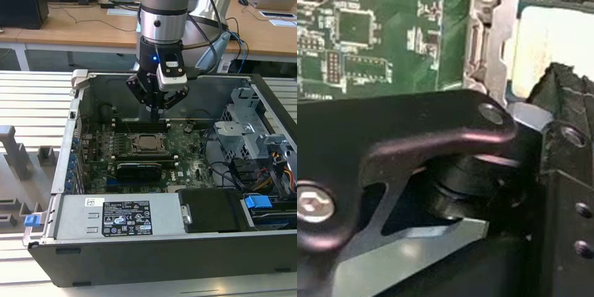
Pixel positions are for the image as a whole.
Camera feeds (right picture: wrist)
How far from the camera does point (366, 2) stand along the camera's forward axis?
9.56 inches

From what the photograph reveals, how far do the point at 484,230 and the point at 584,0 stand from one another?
146 mm

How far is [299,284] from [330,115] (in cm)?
2.9

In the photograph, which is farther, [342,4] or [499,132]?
[342,4]

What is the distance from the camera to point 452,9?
0.238 m

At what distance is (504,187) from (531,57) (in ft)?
0.441

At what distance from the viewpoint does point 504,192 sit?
0.370 feet

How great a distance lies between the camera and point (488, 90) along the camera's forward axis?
25.0cm

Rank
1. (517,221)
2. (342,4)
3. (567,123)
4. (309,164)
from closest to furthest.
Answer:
(309,164) < (517,221) < (567,123) < (342,4)

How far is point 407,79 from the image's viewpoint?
0.258m

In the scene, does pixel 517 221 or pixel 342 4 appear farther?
pixel 342 4

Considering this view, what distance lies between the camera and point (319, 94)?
26.8 cm

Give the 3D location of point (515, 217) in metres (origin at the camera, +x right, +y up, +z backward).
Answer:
(0.014, -0.013, -0.104)

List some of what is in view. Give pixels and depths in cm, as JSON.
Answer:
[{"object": "cpu", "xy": [552, 30], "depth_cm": 22.8}]

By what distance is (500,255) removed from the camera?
0.273 ft

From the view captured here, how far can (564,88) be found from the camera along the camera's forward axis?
0.147 meters

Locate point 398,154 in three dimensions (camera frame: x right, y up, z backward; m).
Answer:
(-0.007, -0.001, -0.092)
